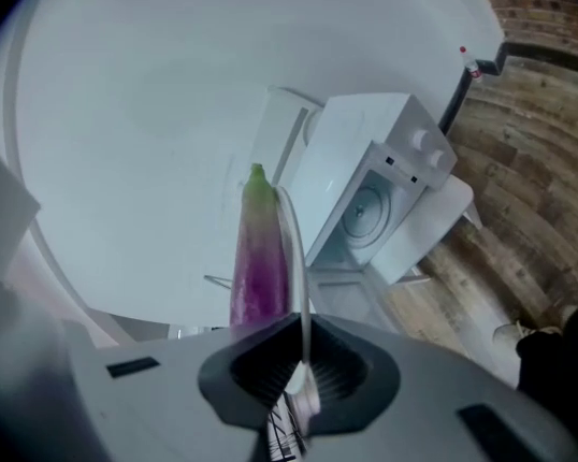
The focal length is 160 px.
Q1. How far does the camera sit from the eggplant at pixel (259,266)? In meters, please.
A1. 0.112m

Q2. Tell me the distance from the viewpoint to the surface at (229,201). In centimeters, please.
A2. 59.7cm

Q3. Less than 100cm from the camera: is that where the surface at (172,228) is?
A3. yep

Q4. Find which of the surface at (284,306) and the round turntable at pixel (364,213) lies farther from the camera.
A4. the round turntable at pixel (364,213)

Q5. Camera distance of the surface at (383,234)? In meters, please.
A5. 0.418m

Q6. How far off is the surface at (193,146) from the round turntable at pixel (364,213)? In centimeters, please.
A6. 58.6cm

